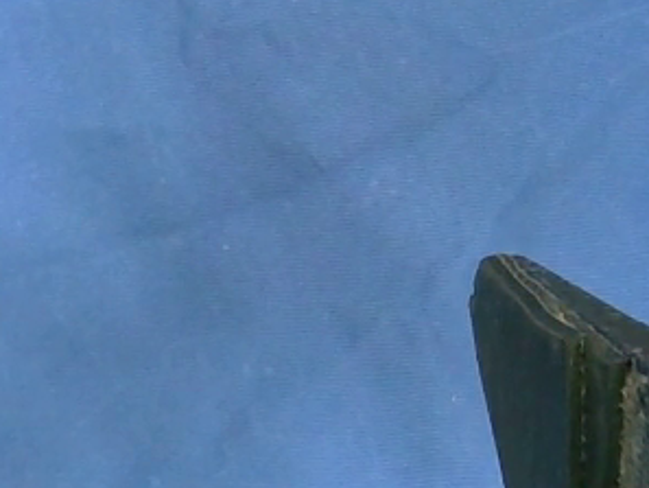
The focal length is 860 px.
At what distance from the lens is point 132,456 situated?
26.8cm

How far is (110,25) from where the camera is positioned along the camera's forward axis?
25.0cm

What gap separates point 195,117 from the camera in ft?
0.838

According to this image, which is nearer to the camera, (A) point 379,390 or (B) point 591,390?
(B) point 591,390

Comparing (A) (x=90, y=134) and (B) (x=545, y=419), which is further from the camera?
(A) (x=90, y=134)

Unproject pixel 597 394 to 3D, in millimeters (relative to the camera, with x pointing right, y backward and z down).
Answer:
(30, -98, 16)

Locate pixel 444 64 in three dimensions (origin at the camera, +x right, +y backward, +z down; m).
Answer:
(0.036, -0.259, -0.054)

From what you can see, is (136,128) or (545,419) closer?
(545,419)

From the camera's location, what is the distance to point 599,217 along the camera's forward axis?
0.881 feet

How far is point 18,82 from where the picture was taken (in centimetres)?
25.0

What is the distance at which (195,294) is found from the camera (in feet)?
0.862

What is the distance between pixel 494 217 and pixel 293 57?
0.256 feet

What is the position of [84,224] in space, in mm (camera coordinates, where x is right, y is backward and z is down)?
(-73, -257, -6)

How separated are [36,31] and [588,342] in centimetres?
20.2

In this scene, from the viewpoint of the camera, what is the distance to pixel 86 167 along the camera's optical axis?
10.05 inches

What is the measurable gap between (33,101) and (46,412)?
9.5cm

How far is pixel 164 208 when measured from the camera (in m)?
0.259

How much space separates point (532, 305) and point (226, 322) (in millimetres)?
157

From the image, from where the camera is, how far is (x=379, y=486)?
27.4 centimetres

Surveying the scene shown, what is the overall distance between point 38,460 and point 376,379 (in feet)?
0.352

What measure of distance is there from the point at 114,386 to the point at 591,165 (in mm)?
161
